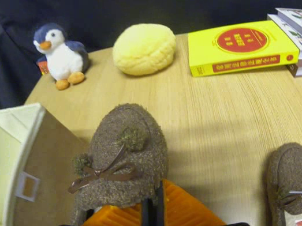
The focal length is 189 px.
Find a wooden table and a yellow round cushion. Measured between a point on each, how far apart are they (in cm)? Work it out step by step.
Wooden table: pixel (229, 120), depth ≈ 33.4 cm
Yellow round cushion: pixel (143, 49), depth ≈ 41.7 cm
Offset across the image ≈ 24.4 cm
Depth offset = 41.7 - 33.4 = 8.3 cm
Total distance = √(offset across the image² + depth offset²) = √(24.4² + 8.3²) = 25.8 cm
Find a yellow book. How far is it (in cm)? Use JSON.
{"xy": [241, 46], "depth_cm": 39.0}
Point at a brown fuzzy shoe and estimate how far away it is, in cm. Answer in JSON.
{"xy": [121, 157], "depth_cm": 12.6}
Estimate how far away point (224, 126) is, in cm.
32.9
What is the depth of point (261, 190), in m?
0.231
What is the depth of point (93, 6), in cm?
61.4
